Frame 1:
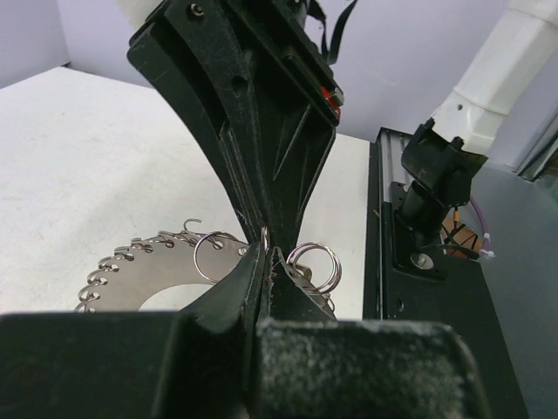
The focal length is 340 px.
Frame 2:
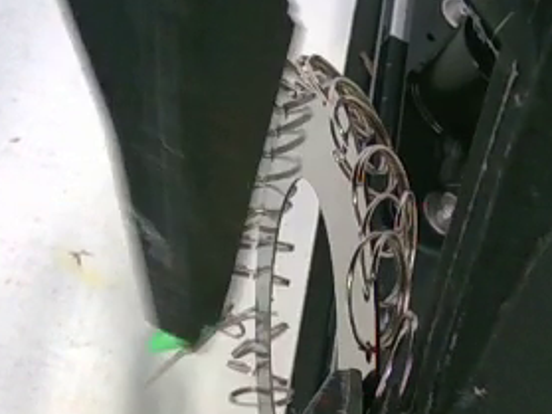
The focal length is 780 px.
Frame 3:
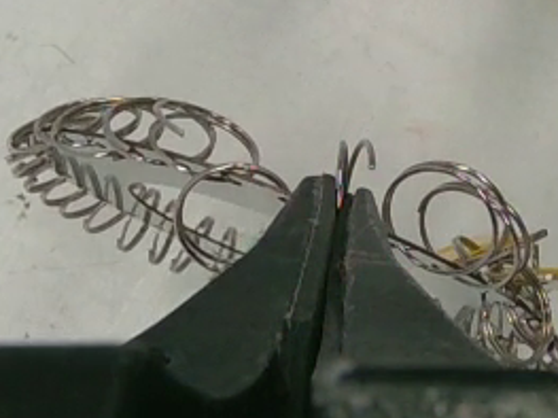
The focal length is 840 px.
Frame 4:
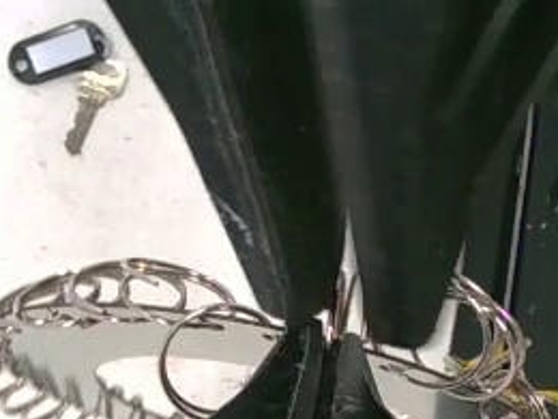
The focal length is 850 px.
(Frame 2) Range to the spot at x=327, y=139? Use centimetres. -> Roughly 18.3 centimeters.
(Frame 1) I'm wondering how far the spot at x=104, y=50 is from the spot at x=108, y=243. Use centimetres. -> My estimate is 57.7 centimeters.
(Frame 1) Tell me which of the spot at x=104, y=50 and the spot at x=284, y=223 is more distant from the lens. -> I'd go with the spot at x=104, y=50.
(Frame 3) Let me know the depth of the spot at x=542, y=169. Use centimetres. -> 36.8 centimeters.
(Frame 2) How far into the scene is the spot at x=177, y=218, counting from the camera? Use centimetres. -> It's roughly 12.0 centimeters from the lens.
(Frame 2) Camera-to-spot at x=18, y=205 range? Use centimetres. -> Maybe 36.0 centimeters.
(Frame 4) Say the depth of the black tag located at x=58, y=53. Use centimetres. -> Roughly 42.5 centimeters from the viewpoint.
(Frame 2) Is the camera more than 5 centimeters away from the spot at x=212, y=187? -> Yes.
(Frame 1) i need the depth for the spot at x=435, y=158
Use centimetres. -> Somewhere near 41.1 centimeters.
